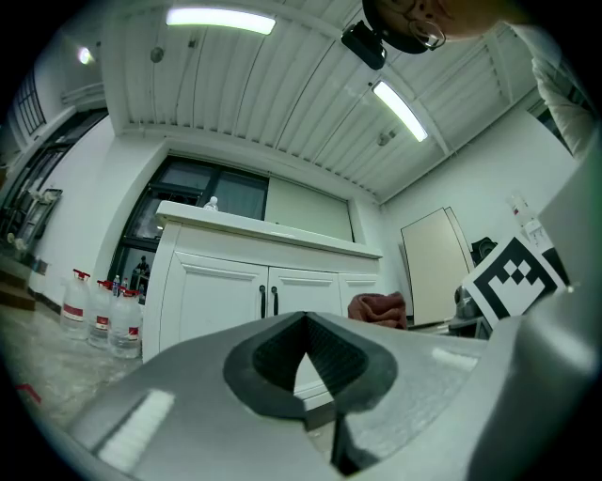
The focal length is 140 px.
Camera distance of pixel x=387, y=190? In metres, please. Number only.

2.92

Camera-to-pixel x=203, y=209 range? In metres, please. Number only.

0.39

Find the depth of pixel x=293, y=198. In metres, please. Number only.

2.27

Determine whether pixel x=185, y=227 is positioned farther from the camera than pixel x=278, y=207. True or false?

false

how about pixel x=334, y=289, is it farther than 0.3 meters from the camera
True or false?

true

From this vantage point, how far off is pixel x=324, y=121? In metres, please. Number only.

1.72

